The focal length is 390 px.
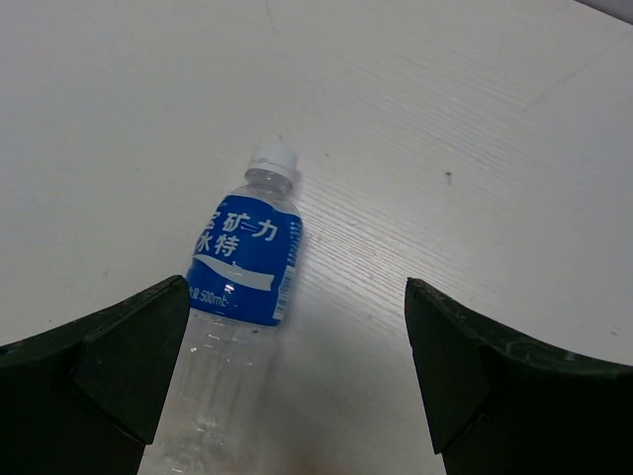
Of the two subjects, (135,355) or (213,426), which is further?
(213,426)

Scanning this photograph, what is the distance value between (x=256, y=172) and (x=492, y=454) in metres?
0.204

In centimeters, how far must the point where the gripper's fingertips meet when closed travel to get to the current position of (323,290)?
12.7

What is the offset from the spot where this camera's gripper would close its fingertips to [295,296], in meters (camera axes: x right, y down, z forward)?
(-0.004, 0.022, 0.126)

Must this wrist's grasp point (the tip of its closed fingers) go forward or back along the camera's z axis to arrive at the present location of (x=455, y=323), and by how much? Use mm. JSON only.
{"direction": "back", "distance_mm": 53}

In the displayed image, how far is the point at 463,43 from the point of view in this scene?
292mm

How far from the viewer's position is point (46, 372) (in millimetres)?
71

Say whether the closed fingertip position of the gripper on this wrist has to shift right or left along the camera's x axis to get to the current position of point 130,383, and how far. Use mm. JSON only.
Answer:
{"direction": "left", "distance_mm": 42}

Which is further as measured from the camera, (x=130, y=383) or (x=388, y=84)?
(x=388, y=84)

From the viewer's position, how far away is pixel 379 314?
0.886 feet

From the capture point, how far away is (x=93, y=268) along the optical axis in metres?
0.286

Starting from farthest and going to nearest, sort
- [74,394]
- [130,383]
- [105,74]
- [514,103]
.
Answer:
[105,74] > [514,103] > [130,383] > [74,394]

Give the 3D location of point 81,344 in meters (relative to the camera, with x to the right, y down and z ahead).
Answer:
(-0.048, 0.022, 0.082)

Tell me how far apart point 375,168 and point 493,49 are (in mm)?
129

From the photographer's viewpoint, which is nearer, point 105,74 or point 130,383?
point 130,383

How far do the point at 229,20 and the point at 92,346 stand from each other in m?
0.297

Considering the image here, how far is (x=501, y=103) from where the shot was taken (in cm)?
28.4

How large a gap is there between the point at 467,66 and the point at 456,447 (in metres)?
0.279

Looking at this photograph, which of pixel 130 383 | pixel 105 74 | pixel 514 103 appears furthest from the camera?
pixel 105 74

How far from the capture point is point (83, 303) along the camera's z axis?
0.283m

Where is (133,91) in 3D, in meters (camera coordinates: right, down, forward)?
(-0.138, -0.118, 0.303)

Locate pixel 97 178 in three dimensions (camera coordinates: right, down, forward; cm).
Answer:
(-16.2, -4.8, 29.5)

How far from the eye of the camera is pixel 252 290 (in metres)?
0.217

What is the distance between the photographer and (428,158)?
0.282m

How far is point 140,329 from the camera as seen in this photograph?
108mm

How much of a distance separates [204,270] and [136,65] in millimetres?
194

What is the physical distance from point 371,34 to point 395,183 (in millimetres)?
120
